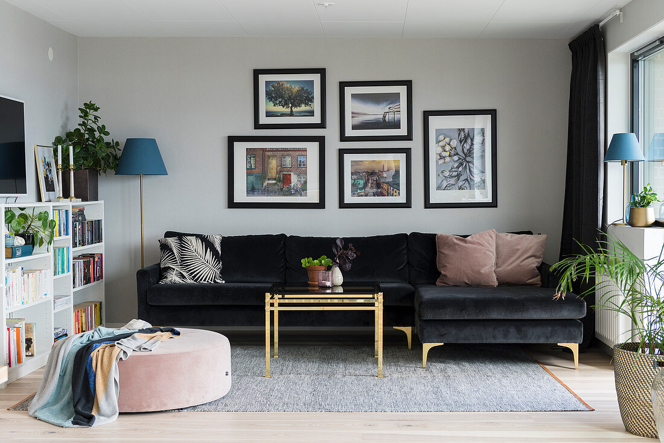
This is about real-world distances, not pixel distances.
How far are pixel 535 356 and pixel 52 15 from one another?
183 inches

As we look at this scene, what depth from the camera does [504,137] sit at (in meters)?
5.21

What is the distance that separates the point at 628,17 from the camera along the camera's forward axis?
4.21m

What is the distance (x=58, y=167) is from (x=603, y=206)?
4343mm

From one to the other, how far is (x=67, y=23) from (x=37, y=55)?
412mm

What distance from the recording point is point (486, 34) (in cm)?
504

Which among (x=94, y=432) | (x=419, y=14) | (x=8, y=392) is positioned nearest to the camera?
(x=94, y=432)

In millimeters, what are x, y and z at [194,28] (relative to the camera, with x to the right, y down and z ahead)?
(-1187, -1664, 4930)

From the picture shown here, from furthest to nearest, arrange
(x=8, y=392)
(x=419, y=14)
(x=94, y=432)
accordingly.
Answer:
1. (x=419, y=14)
2. (x=8, y=392)
3. (x=94, y=432)

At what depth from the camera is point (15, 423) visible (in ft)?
10.1

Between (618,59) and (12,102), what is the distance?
464cm

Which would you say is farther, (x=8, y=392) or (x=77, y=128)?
(x=77, y=128)

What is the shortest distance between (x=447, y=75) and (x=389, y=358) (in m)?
2.59

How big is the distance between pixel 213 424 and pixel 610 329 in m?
2.95

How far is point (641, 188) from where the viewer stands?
450 cm

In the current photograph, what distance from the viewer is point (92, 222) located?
16.2 feet

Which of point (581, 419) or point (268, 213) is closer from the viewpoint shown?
point (581, 419)

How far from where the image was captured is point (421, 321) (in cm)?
410

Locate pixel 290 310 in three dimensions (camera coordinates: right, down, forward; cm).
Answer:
(-33, 70, 453)

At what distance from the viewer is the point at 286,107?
525 cm

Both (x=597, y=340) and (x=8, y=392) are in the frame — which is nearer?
(x=8, y=392)

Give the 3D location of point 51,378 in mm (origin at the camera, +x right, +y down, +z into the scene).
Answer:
(-1576, 880, 3221)

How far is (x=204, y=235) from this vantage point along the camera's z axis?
5000 millimetres
